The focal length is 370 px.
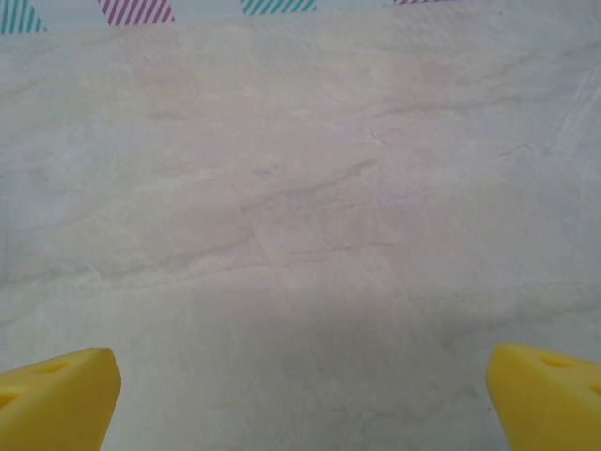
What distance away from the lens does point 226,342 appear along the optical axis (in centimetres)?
18.2

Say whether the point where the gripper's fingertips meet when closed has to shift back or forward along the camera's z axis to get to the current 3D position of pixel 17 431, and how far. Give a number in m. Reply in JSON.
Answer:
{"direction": "back", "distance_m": 0.029}

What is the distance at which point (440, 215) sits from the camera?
21.6 centimetres

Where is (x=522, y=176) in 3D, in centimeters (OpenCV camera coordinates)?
(14.1, -3.2, 22.8)

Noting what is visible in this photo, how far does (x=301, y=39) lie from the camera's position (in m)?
0.37

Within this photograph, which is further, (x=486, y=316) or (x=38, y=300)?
(x=38, y=300)

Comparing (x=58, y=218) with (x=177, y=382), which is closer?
(x=177, y=382)

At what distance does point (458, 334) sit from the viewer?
172 mm

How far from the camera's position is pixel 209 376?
17.3cm

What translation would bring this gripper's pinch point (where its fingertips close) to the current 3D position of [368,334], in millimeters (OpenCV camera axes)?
(33, 16, 84)

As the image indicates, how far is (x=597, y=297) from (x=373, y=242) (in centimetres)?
11.0

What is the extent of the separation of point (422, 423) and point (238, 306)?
0.10m

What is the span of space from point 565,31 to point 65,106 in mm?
457

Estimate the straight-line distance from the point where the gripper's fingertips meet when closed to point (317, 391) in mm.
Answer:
81

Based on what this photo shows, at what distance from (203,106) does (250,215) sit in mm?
134

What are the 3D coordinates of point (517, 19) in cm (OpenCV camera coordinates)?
(21.1, -19.8, 34.8)

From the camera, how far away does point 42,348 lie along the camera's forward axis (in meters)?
0.19

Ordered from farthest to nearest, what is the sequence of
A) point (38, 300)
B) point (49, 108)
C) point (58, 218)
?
point (49, 108) → point (58, 218) → point (38, 300)

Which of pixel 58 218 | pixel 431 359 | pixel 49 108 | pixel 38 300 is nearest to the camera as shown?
pixel 431 359

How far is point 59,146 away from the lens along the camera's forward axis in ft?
0.98

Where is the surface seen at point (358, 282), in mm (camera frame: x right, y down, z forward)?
(33, 29, 195)

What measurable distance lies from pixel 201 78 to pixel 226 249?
0.20m

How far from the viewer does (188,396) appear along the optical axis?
16.8cm

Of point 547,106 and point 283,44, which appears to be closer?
point 547,106

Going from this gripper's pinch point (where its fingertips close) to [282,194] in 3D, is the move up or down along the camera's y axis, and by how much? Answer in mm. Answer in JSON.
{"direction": "up", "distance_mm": 56}

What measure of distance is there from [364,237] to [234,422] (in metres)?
0.12

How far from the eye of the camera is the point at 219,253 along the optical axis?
216 mm
